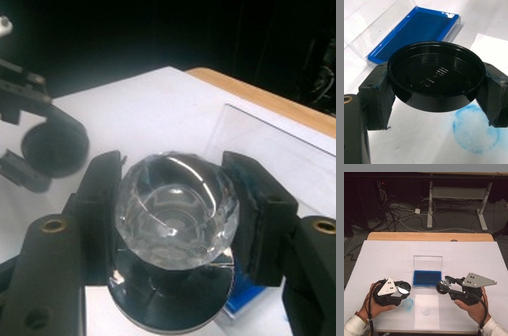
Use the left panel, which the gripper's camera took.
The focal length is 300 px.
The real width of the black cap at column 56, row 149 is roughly 5.1 cm.
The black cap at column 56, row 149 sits 24.0 cm from the camera.
